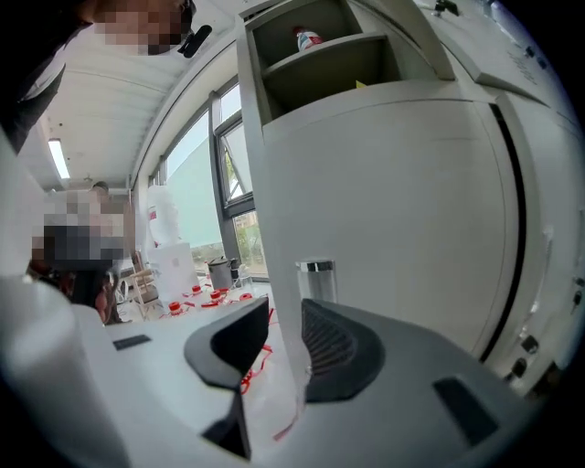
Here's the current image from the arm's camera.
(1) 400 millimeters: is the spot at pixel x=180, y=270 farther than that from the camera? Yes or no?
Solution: Yes
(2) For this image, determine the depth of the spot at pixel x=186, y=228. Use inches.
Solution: About 69.0 inches from the camera.
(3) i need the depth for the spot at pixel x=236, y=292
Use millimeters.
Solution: Depth: 859 millimeters.
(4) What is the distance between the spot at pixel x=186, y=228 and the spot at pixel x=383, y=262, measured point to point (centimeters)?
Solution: I'd say 226.9 centimeters.
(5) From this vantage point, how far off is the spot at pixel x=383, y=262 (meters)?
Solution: Depth: 0.114 meters.
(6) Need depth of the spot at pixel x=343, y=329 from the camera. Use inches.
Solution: 2.4 inches, roughly.
